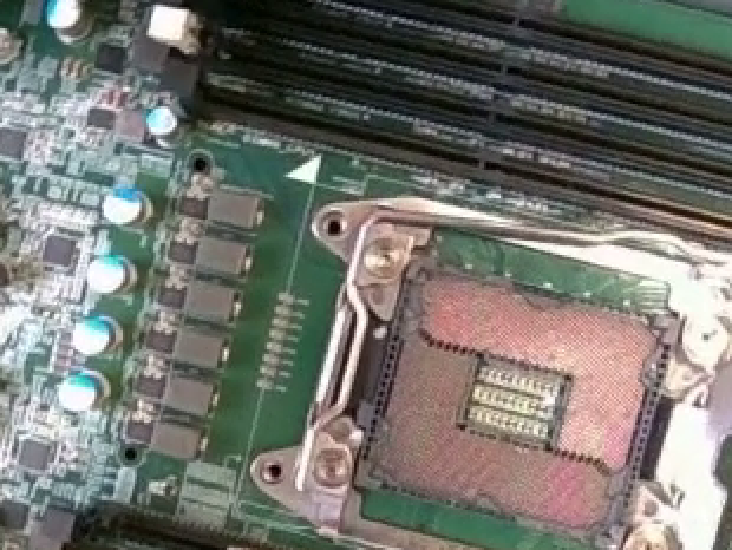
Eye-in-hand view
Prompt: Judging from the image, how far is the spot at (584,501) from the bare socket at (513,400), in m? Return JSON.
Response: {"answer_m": 0.027}

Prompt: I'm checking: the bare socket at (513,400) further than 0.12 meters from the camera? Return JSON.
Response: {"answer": true}

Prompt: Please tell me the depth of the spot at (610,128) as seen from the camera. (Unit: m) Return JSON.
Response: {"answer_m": 0.205}

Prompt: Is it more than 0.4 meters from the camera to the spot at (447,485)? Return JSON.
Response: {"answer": false}

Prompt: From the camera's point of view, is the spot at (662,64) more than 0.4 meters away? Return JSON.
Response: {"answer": false}

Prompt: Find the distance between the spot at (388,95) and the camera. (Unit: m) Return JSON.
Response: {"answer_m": 0.205}

